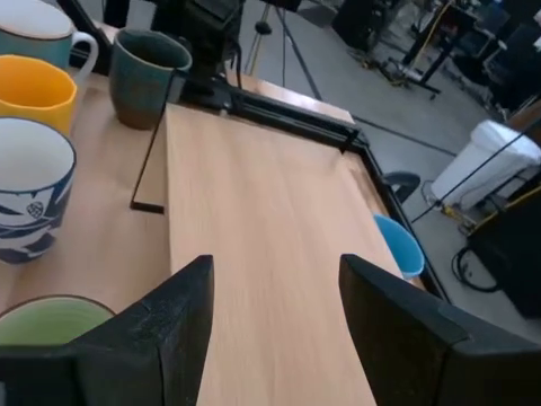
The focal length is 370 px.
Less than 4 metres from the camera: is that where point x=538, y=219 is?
yes
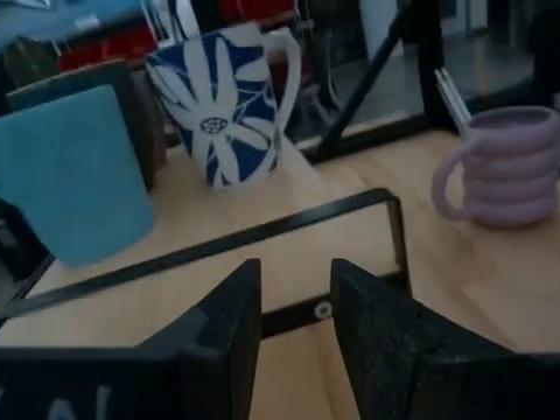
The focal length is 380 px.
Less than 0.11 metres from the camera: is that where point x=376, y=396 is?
yes
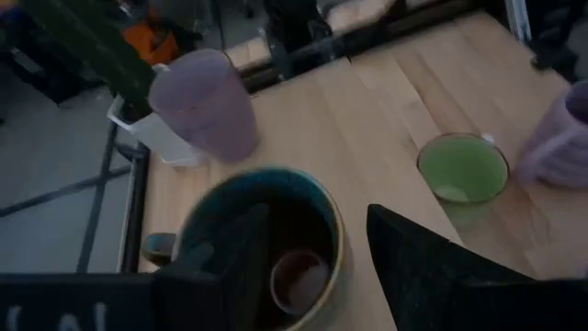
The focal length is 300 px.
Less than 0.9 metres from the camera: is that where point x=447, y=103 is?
yes
